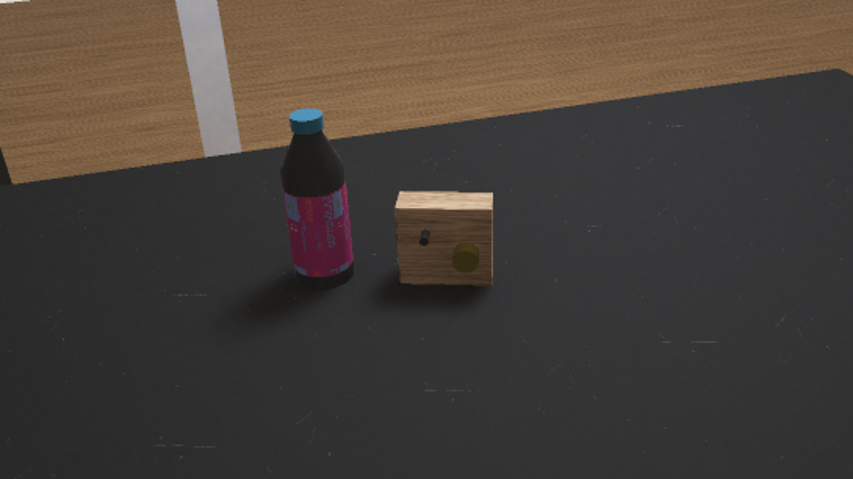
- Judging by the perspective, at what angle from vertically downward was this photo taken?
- approx. 59°
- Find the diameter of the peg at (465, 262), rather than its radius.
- approx. 25 mm
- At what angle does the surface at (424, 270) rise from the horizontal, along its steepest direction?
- approx. 90°
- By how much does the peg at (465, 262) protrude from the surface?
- approx. 16 mm
